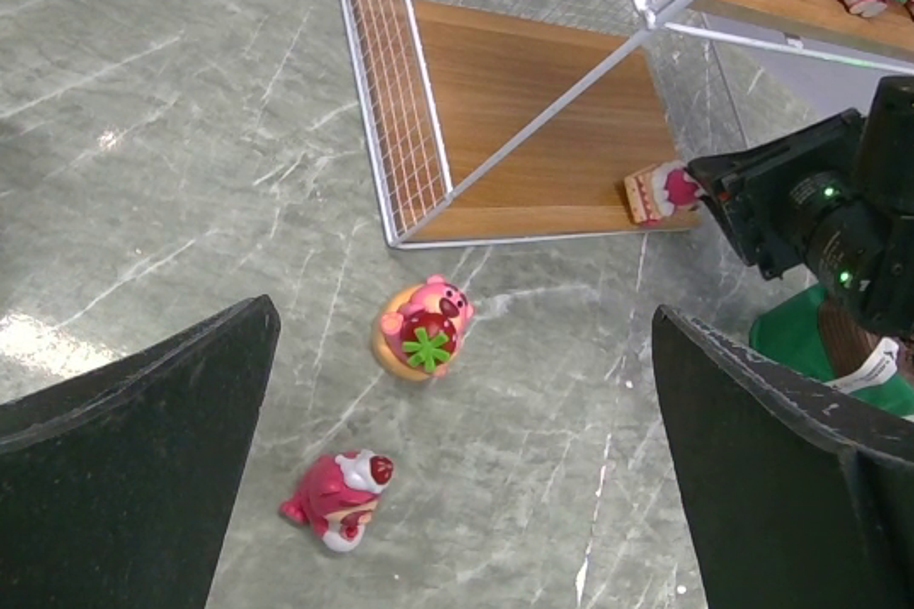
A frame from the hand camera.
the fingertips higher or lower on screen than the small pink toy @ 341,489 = higher
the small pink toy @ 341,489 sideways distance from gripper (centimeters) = 6 left
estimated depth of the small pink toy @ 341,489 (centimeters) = 31
